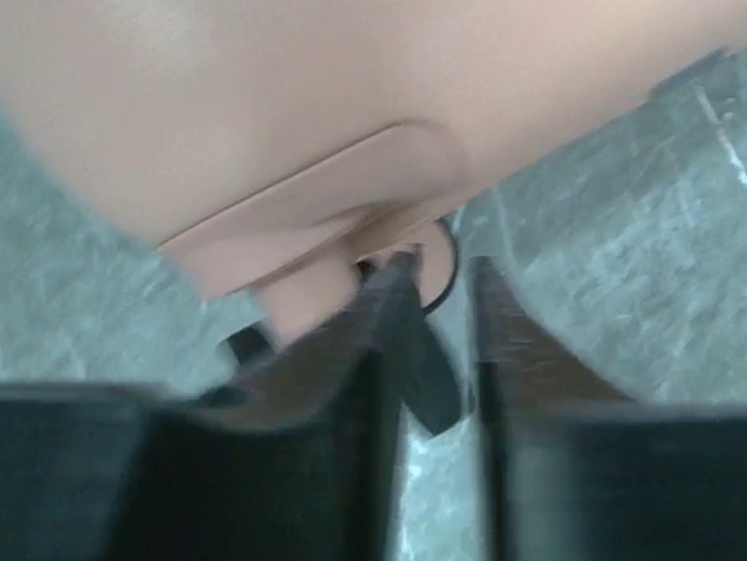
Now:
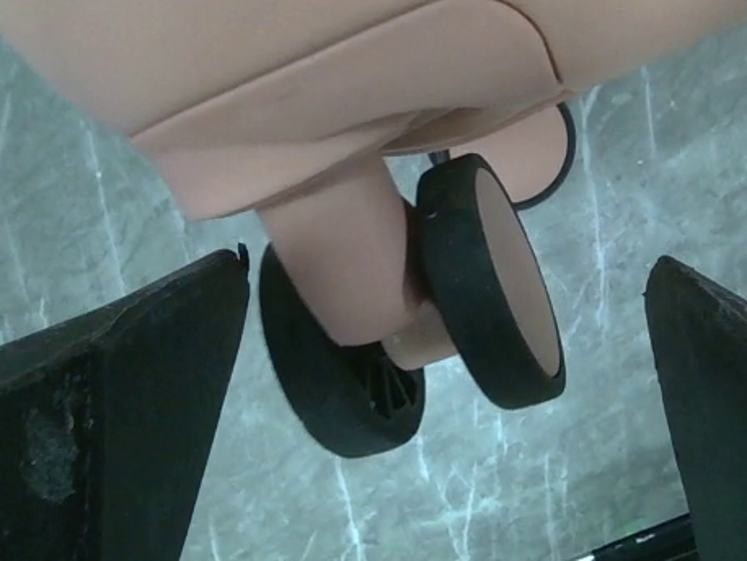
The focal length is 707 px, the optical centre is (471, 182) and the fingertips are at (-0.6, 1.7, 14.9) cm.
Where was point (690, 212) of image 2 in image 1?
[549, 311]
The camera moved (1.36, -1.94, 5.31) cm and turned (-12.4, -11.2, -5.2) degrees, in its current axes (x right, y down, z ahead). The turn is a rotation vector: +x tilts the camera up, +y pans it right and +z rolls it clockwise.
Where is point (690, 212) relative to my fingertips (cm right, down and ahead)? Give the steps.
Same point in image 1: (549, 311)
Lens distortion: small
Without the rotation = (549, 311) rotated by (12.4, 11.2, 5.2) degrees = (686, 171)
Disparity in y = 171 − 212 = -41 px
Pixels from centre = 171 − 182 = -11 px
Depth = (focal length × move down − pixels from centre × move ahead) / disparity = (707 × (-1.94) − (-11) × 5.31) / (-41) = (-1371.58 − (-58.41)) / (-41) = -1313.17 / (-41) = 32.0 cm
Right of the camera = (x − centre x) × depth / focal length = (690 − 471) × 32.0 / 707 = 9.9 cm
Down from the camera = (y − centre y) × depth / focal length = (212 − 182) × 32.0 / 707 = 1.4 cm
Offset = (right, down, depth) − fingertips = (9.9, 1.4, 32.0) − (-0.6, 1.7, 14.9) = (10.5, -0.3, 17.1) cm
Between the fingers? no
